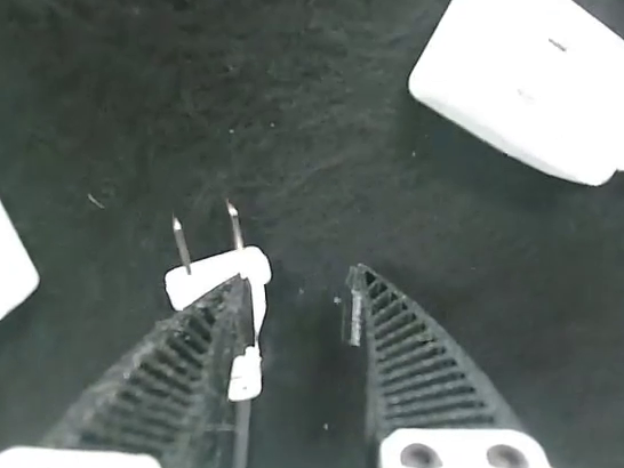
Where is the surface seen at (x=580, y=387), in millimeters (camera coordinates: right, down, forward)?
(76, 44, 151)

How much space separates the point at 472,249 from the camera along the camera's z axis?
0.451 feet

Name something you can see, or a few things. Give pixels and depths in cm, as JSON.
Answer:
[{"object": "white socket block", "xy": [530, 75], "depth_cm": 10.9}, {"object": "black table", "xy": [313, 93], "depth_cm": 12.3}, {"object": "loose plug", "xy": [216, 277], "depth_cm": 12.9}]

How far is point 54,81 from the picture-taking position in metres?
0.115

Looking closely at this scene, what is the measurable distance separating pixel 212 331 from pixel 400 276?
5.5cm

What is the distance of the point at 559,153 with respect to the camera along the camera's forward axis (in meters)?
0.116

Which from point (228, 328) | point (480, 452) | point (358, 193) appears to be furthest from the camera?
point (358, 193)

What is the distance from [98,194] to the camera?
0.402 ft

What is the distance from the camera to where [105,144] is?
4.73 inches

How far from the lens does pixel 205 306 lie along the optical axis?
0.366 ft

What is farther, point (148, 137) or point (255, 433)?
point (255, 433)

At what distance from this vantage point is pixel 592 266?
0.143 metres

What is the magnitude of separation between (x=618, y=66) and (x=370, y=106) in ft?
0.174

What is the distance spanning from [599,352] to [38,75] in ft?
0.530

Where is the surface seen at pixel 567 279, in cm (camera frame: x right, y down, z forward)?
(6.9, 1.2, 14.3)

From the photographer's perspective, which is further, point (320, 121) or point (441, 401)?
point (320, 121)

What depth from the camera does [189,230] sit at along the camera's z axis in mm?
127
